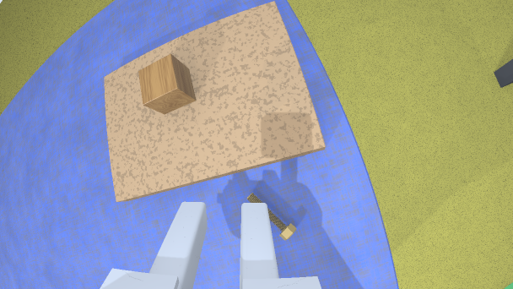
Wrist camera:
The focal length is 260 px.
What is the projected distance from the fingertips to the box at (225, 114) along the approach direction? Roughly is fine. Approx. 16 centimetres.
Along the gripper's pointing direction, how far is the fingertip plane from the bolt at (276, 220)? Roughly is fine. Looks like 11 centimetres.
fingertips to the spot at pixel (282, 231), full move in tool frame pls
Roughly is fine. About 5 centimetres right, 8 centimetres down and 11 centimetres forward.
